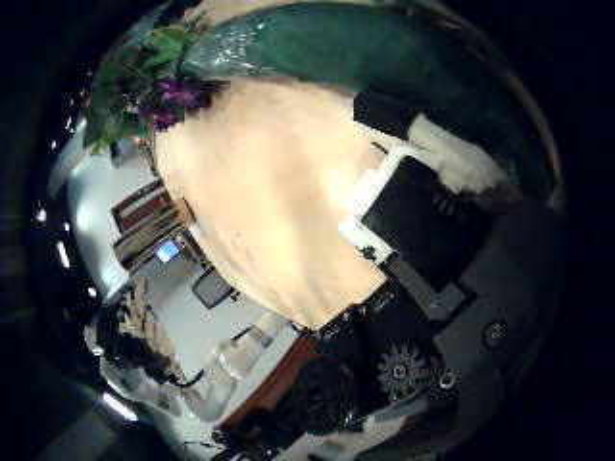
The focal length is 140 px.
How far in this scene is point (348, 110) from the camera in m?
0.068

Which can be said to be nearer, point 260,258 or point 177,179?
point 260,258

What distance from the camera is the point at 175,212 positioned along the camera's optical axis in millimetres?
350

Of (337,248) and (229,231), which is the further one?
(229,231)

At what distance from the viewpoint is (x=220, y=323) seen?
1654 millimetres

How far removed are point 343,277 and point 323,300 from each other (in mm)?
79

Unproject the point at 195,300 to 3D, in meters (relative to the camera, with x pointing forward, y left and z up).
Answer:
(1.787, 1.686, -1.161)

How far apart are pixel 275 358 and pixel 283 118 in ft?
6.415

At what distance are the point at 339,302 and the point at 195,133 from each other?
334 mm

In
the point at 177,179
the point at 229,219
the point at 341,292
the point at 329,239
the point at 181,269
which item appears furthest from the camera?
the point at 181,269

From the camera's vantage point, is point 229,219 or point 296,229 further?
point 229,219

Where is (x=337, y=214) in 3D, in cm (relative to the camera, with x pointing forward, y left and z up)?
(11.4, -2.8, 1.0)

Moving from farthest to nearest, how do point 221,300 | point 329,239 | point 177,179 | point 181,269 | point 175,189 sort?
point 181,269 > point 221,300 > point 175,189 > point 177,179 > point 329,239

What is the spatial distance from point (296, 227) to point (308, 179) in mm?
55

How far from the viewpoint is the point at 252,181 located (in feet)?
0.492

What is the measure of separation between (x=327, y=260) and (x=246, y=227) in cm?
13.4

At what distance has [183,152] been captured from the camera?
0.225 m

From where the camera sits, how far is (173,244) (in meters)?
1.667

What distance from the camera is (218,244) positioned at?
1.280 feet

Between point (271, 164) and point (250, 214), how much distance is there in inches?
3.38

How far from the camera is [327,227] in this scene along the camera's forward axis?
12.7 cm

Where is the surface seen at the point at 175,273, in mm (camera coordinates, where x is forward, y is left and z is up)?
(1924, 2189, -813)

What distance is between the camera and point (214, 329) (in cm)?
156.9
